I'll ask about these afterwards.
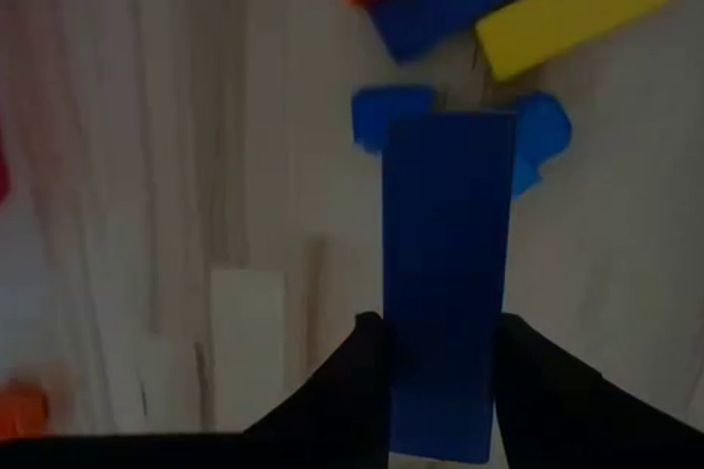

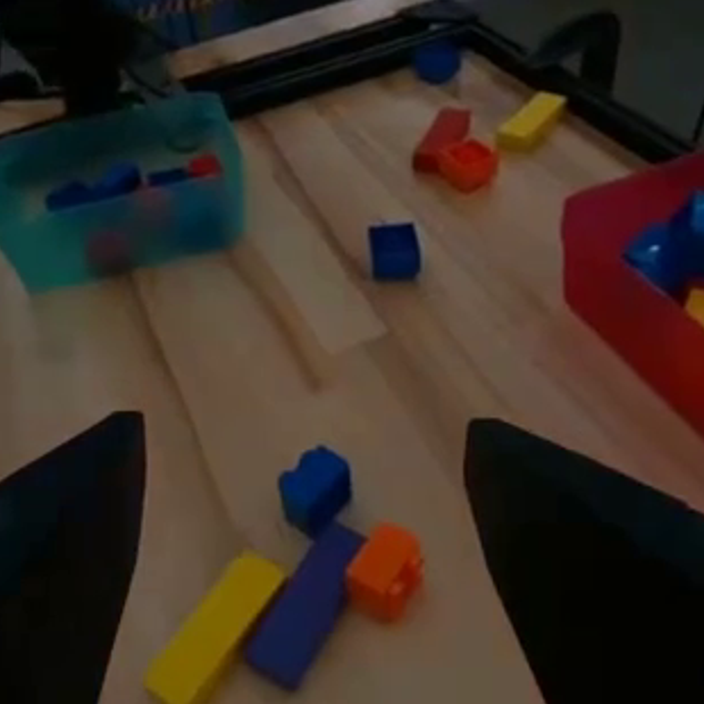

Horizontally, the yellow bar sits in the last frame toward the left.
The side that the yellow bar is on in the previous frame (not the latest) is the right.
